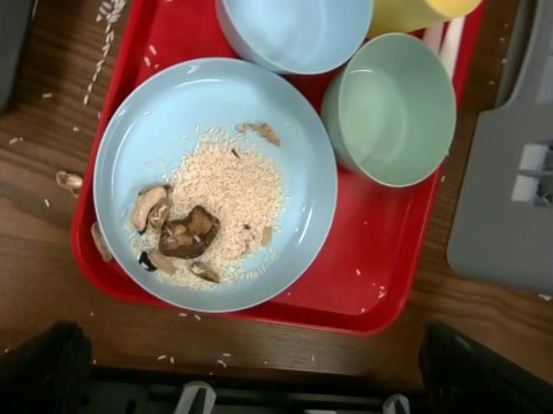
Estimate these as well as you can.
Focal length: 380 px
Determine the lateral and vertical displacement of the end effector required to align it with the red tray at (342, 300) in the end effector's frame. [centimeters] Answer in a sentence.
The gripper should go 8.1 centimeters to the right and 15.7 centimeters down.
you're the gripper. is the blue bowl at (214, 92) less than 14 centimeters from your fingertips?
no
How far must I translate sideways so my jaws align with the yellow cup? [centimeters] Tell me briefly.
About 11.0 centimeters to the right, I think.
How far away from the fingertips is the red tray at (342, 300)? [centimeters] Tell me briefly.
26.8 centimeters from the fingertips.
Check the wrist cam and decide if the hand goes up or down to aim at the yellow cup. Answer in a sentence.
Go up to aim at the yellow cup.
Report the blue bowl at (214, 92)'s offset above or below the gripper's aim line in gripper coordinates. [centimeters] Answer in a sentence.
Go 2.6 centimeters up.
